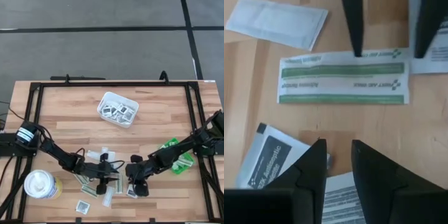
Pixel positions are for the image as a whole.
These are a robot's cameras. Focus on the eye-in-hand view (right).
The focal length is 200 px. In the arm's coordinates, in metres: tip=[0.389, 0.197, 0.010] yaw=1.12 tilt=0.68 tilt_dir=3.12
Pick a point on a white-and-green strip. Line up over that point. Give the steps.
White-and-green strip: at (341, 77)
Spot straight below the gripper: (347, 148)
Offset right in the image: about -0.003 m
Offset up in the image: about 0.047 m
Image right, in the arm's axes = (cos(yaw), sin(yaw)) = (cos(1.12), sin(1.12)) = (0.436, 0.900)
Image up, in the arm's axes = (-sin(yaw), cos(yaw)) = (-0.900, 0.436)
Move = offset right * image right + offset up * image up = -0.003 * (0.436, 0.900) + 0.047 * (-0.900, 0.436) = (-0.044, 0.018) m
New position = tip + move = (0.389, 0.197) + (-0.044, 0.018) = (0.345, 0.215) m
Length of the move = sqrt((-0.044)^2 + 0.018^2) = 0.048 m
Already lined up (within 0.02 m)? 0.048 >= 0.02, so no
